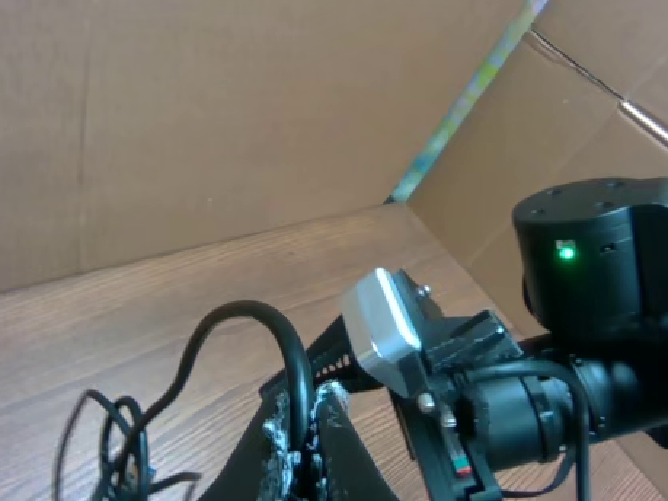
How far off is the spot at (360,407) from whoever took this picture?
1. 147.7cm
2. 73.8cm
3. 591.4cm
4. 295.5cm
2. 73.8cm

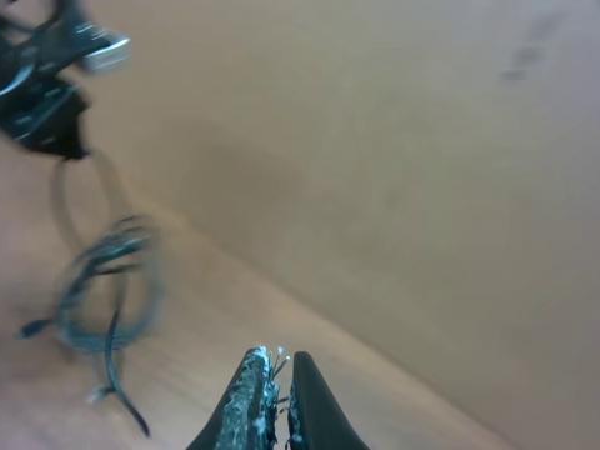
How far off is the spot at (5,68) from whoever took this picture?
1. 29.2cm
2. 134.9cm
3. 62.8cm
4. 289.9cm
1. 29.2cm

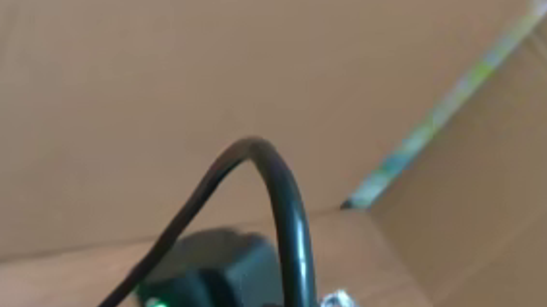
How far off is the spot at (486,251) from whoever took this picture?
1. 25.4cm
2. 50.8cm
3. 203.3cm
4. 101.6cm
4. 101.6cm

